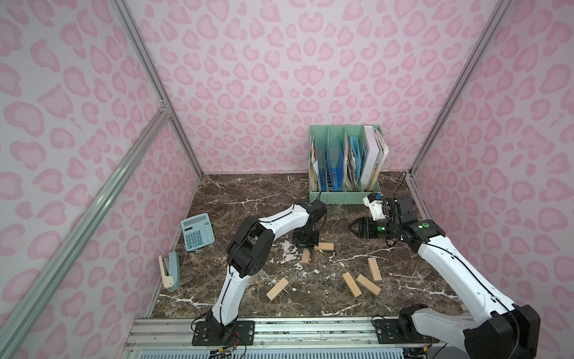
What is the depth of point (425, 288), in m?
0.841
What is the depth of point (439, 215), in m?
1.068
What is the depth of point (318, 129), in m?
1.044
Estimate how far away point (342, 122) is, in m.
1.054
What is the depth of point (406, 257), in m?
0.919
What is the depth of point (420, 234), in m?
0.538
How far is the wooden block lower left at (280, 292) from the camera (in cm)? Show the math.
True size ≈ 8.6 cm
Edges: (271, 300), (288, 283)
Size in the image = √((288 − 271)² + (300 − 283)²) = 24 px
Focal length ≈ 220 px
Distance from the camera = focal length × true size ÷ size in the image = 220 × 8.6 ÷ 24 = 78.8 cm
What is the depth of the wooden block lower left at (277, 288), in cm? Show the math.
True size ≈ 9.1 cm
Edges: (268, 297), (286, 279)
Size in the image = √((286 − 268)² + (297 − 279)²) = 25 px
Distance from the camera = focal length × true size ÷ size in the image = 220 × 9.1 ÷ 25 = 80.1 cm
